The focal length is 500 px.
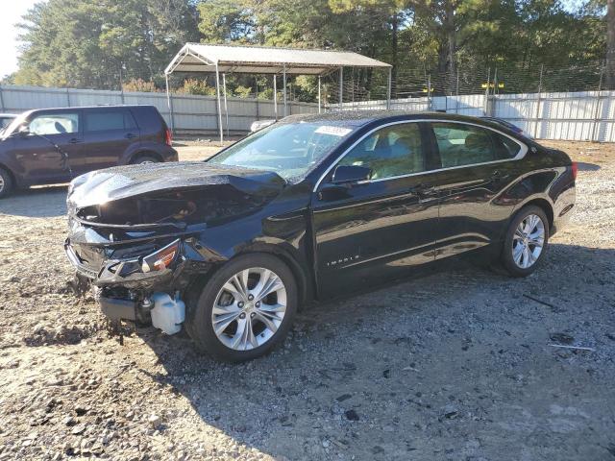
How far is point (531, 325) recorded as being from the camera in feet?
13.5

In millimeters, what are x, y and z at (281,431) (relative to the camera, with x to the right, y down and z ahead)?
(-150, 1143, 2816)

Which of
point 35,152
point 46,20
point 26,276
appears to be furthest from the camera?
point 46,20

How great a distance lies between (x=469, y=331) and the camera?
4020 mm

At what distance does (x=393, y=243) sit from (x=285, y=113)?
88.3 ft

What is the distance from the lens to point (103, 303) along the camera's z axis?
10.4 ft

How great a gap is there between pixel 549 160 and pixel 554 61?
3119 centimetres

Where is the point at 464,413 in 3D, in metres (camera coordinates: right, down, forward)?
(0.95, 1.10, 2.98)

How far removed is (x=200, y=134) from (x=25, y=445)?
1059 inches

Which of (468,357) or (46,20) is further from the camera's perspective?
(46,20)

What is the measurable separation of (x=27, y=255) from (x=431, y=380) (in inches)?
189

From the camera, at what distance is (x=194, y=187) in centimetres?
332

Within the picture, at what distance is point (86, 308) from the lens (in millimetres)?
4266

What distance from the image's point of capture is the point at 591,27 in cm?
3011

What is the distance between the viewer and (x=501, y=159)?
4.95m

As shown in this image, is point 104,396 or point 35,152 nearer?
point 104,396

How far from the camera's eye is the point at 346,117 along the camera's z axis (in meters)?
4.47

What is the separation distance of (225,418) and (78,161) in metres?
8.71

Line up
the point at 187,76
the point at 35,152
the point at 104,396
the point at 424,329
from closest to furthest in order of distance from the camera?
the point at 104,396 < the point at 424,329 < the point at 35,152 < the point at 187,76

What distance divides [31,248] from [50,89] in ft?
71.4

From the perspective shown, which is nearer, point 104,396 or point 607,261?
point 104,396

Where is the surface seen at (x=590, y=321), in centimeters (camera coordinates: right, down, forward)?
(239, 77, 418)

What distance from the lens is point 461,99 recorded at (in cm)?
2506
